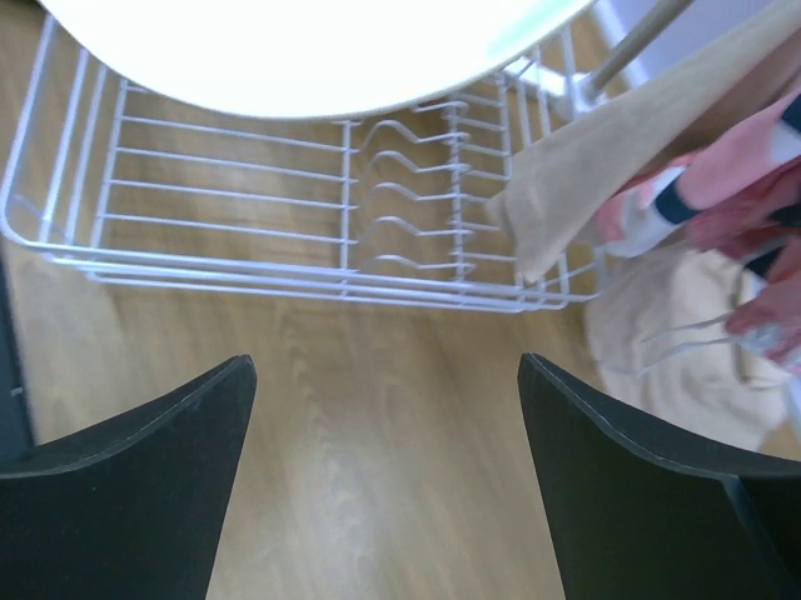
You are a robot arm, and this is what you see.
1. Determine which is closer to the fingertips between the tan garment at (668, 118) and the plate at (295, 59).
the plate
